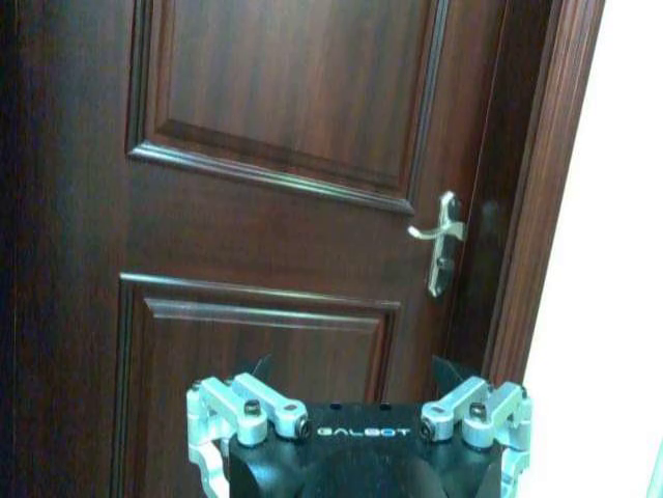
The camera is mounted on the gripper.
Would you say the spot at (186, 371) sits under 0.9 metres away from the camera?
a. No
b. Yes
b. Yes
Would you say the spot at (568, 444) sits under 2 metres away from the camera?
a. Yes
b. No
a. Yes
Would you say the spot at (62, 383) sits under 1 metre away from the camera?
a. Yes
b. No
a. Yes
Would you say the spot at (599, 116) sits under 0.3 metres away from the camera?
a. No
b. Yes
a. No
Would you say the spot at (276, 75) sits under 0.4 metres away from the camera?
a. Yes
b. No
b. No
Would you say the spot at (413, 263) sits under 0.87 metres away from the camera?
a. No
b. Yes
b. Yes
